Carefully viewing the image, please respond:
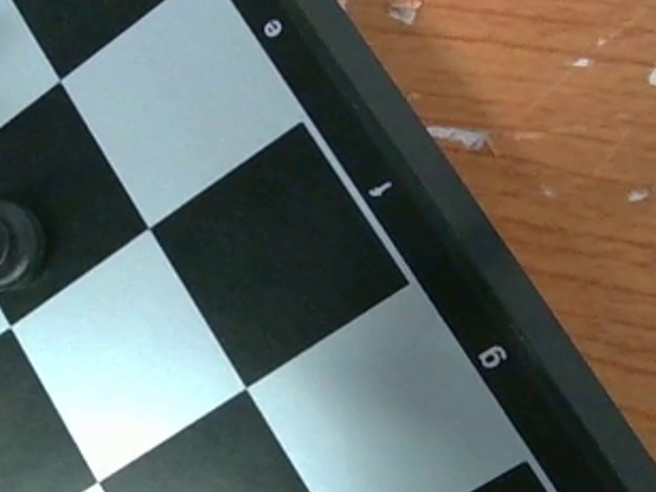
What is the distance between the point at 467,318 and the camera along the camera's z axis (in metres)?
0.13

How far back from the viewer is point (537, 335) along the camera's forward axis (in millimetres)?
129

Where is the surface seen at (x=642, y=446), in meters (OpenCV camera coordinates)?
(0.046, 0.030, 0.128)

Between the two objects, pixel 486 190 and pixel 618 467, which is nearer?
pixel 618 467

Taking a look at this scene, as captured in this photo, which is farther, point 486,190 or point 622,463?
point 486,190

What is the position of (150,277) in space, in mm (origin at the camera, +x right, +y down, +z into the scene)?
(-30, 5, 139)

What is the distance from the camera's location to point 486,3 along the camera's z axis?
0.487ft

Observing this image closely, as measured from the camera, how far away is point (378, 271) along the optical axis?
13.3 cm

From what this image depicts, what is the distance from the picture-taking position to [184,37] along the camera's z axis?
0.14 m

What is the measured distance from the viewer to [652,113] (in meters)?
0.14

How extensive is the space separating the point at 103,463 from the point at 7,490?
20 mm

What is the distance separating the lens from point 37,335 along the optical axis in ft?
0.47

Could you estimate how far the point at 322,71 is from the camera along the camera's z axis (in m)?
0.14

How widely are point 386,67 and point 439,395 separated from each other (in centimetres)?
5.9

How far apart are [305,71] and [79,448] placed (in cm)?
7.5

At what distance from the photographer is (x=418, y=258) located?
132 mm

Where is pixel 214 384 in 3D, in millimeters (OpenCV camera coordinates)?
(-19, 23, 137)

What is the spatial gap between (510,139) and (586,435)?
51 millimetres

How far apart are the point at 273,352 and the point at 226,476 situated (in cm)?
2.2
